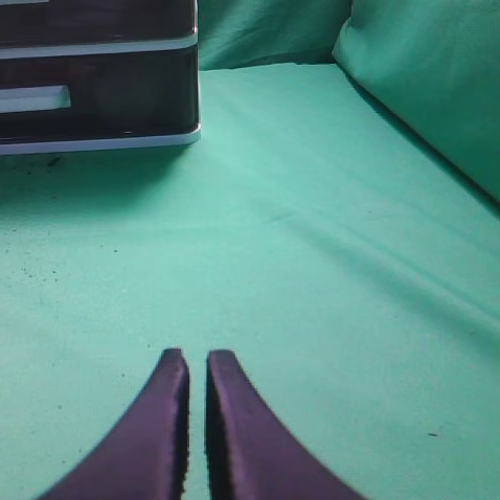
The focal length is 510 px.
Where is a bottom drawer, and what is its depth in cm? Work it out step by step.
Location: (27, 98)
Opposite edges: (27, 58), (33, 150)
Span in the image = sqrt((33 - 27)^2 + (150 - 58)^2) = 92 px
Actual span: about 8.6 cm
Distance from the camera = focal length * actual span / span in the image = 510 * 8.6 / 92 = 47.7 cm
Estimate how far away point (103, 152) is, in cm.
50.6
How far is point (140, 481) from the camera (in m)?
0.067
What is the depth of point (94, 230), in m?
0.406
